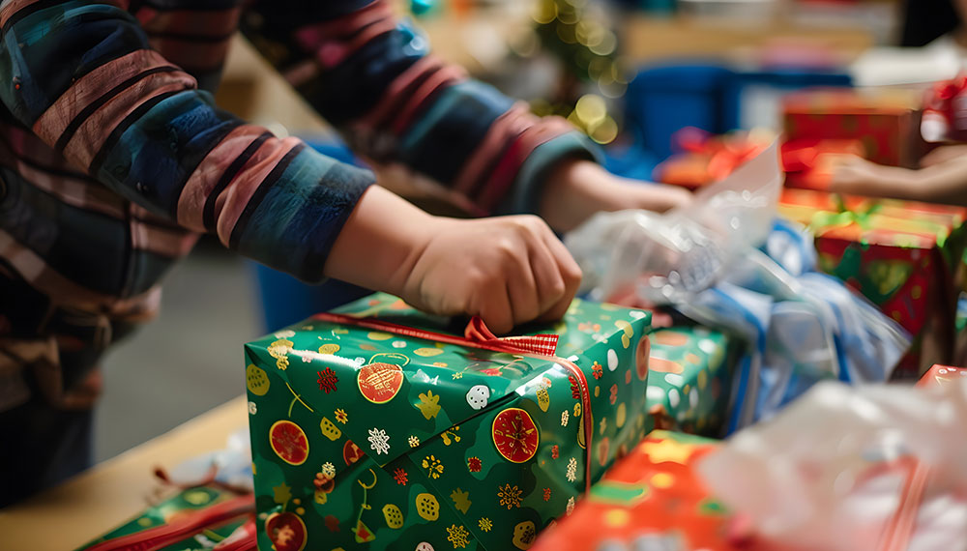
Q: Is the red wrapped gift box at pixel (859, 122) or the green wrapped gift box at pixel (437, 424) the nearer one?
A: The green wrapped gift box.
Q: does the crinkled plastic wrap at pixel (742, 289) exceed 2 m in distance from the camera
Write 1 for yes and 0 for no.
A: 0
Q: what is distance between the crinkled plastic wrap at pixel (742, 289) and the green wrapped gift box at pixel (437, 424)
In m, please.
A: 0.426 m.
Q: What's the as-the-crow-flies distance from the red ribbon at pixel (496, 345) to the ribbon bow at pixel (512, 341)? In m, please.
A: 0.013 m.
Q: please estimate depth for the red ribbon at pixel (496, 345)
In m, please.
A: 0.928 m.
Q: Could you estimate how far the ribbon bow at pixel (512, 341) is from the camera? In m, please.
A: 0.931 m.
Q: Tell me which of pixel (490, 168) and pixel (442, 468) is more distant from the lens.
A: Pixel (490, 168).
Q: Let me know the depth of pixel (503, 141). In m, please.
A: 1.206 m.
